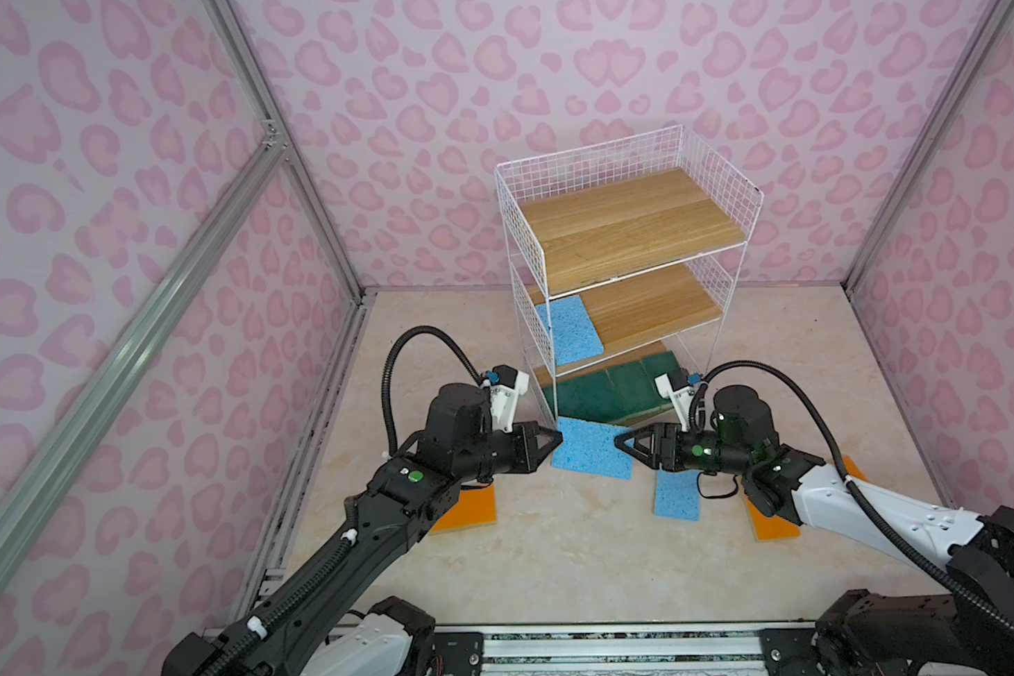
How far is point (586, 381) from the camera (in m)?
1.032
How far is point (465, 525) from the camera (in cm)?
87.0
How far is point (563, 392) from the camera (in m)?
1.016
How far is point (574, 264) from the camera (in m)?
0.682
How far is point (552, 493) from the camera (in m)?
0.916
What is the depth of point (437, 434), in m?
0.597
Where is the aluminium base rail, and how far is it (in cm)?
(729, 658), 76.3 cm
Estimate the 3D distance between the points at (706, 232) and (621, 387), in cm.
39.5
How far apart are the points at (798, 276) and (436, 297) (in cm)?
87.2
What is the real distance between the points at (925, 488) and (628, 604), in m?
0.572
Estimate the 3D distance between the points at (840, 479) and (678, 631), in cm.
37.5
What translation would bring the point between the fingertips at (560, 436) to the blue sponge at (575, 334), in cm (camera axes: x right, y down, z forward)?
2.2, -15.2, 3.0
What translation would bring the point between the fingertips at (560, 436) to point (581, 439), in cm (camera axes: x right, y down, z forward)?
3.1, 0.5, 0.2
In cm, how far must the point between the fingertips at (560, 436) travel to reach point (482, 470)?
15.2
